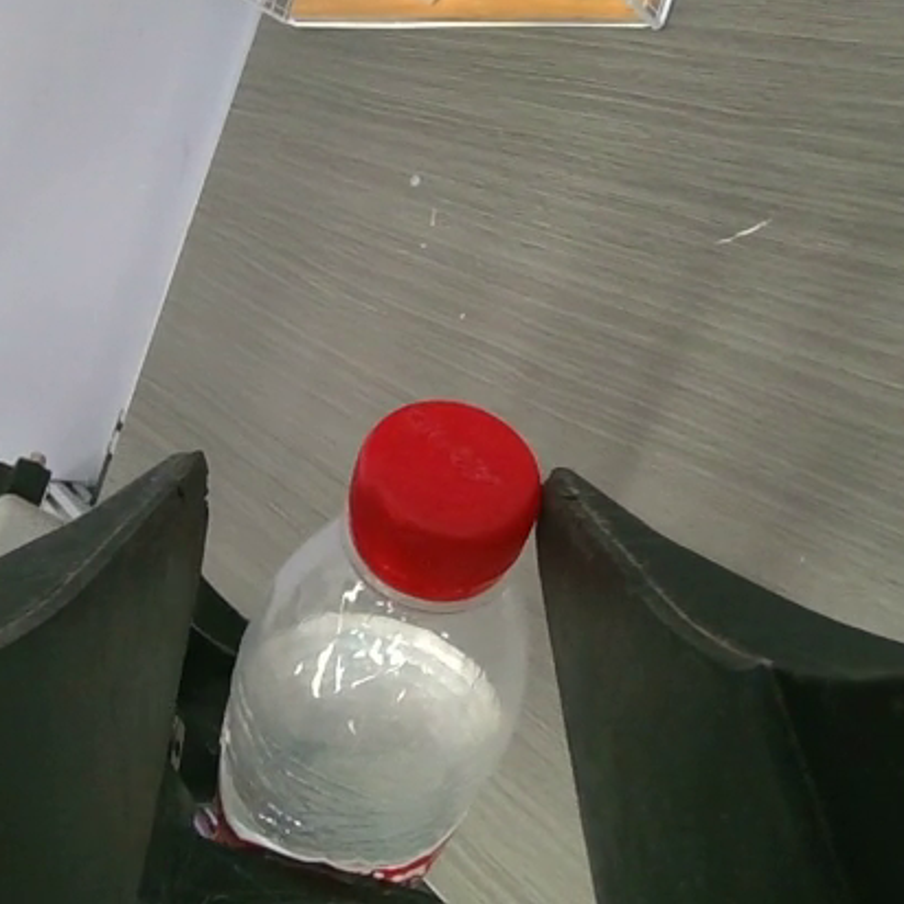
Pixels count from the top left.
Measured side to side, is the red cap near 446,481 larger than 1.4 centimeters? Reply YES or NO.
YES
